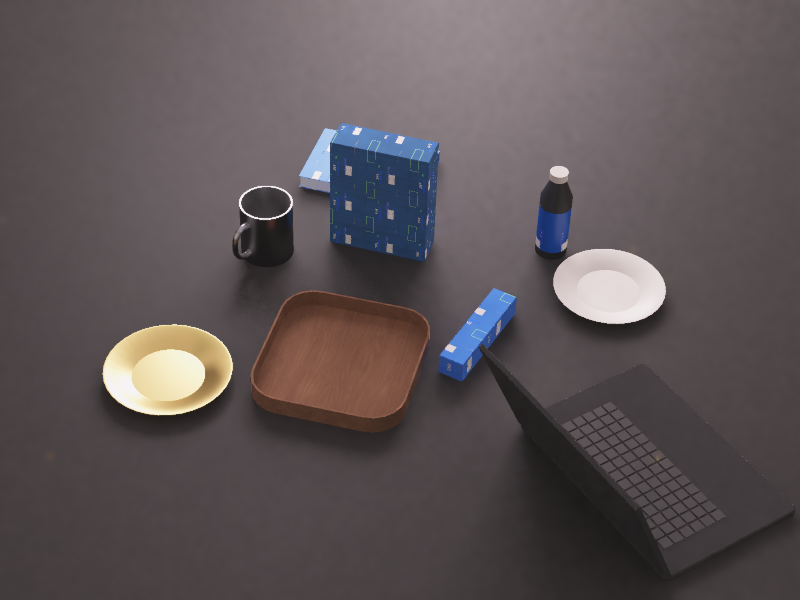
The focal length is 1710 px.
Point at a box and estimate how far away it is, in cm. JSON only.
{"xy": [476, 334], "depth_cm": 262.7}
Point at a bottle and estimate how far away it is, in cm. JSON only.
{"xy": [554, 215], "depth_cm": 275.4}
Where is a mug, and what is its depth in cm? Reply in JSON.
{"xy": [265, 227], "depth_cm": 272.9}
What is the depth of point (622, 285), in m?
2.769
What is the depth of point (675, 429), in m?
2.523
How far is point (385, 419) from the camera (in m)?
2.507
